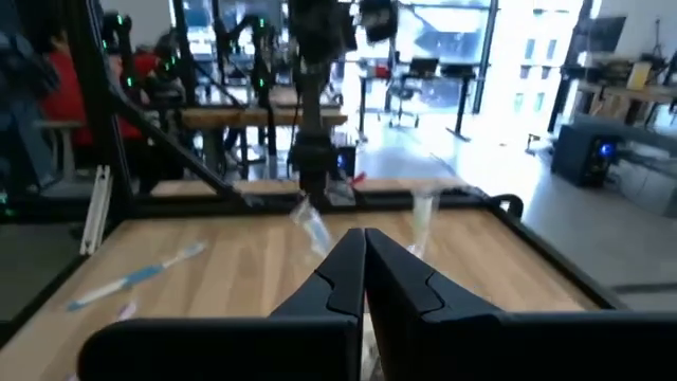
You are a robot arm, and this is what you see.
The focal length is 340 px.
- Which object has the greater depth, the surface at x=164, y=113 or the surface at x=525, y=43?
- The surface at x=525, y=43
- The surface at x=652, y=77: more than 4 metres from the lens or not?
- No
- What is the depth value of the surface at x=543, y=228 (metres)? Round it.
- Approximately 2.2 metres
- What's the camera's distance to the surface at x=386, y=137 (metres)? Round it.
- Approximately 4.1 metres
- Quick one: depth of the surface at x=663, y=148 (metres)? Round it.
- Approximately 2.5 metres
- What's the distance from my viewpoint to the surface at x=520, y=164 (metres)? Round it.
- Approximately 3.4 metres
